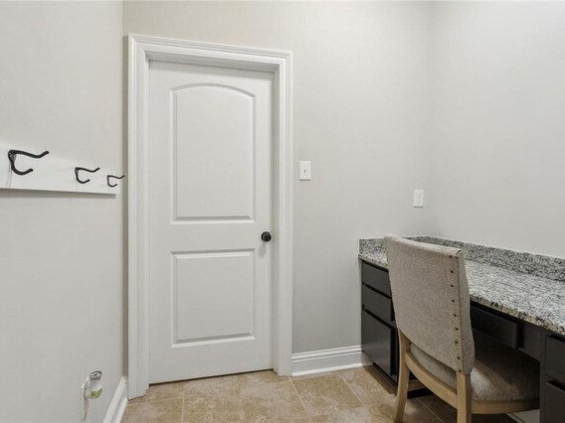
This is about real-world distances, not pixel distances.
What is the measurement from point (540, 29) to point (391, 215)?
1.19 m

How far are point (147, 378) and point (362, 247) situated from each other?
1.55m

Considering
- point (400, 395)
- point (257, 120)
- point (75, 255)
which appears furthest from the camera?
point (257, 120)

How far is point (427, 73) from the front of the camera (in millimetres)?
2128

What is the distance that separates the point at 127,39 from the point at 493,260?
2369mm

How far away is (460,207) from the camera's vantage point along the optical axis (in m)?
1.93

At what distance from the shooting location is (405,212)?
2100 millimetres

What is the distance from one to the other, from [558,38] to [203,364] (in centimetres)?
251

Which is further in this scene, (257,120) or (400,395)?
(257,120)

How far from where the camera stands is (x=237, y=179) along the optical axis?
1.82 metres

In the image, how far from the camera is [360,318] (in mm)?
2017

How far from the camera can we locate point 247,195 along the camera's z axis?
1.84m

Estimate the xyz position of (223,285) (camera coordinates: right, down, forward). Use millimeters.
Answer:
(-376, 465, 1819)

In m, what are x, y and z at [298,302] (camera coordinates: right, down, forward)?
(0.10, 0.59, 1.90)

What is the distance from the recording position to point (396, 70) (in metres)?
2.05

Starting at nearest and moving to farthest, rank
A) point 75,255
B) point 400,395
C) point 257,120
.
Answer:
point 75,255 → point 400,395 → point 257,120

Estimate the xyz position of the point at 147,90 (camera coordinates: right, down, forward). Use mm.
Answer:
(-777, -695, 1639)

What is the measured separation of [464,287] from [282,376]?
1295 mm

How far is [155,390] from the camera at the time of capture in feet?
5.50

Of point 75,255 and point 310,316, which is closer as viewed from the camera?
point 75,255

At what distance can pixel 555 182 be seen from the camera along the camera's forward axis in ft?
4.69

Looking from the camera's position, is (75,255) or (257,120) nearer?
(75,255)

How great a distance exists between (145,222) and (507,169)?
203 centimetres
